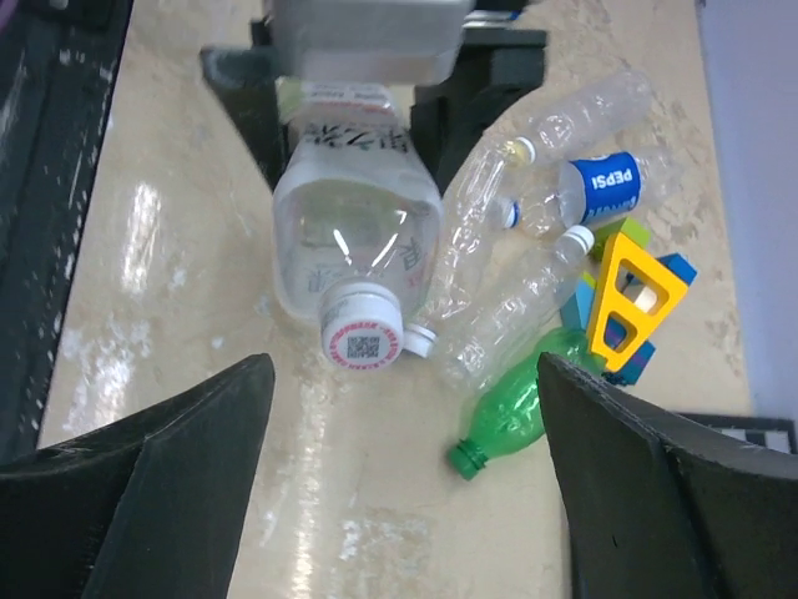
Q: If a left-to-right scan line sweeps across the photo, does it pass the gripper before or after the green bottle at <505, 421>?
A: before
B: after
A: A
Q: If you crop this photo from the bottom edge upward, is the white bottle cap at <580, 233> the last of the two to be cut away, compared with the green bottle at <505, 421>?
A: yes
B: no
A: A
